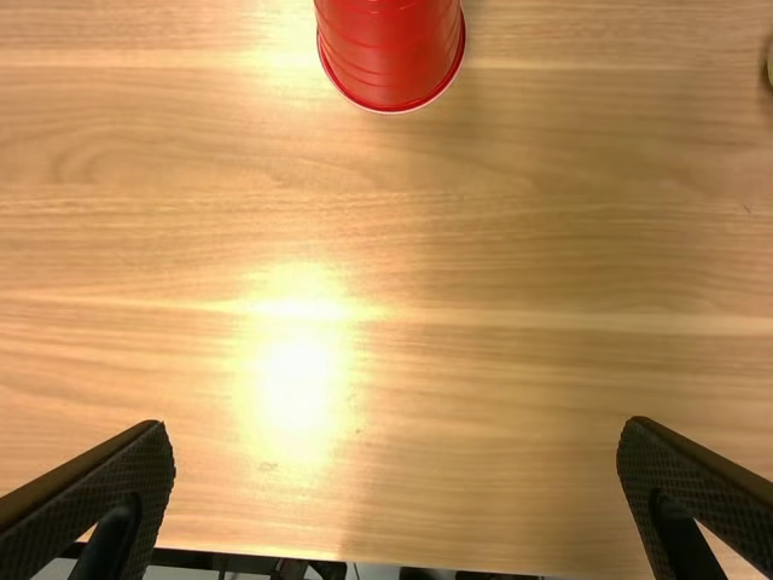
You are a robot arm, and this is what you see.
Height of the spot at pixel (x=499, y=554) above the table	0.00 meters
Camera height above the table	0.31 meters
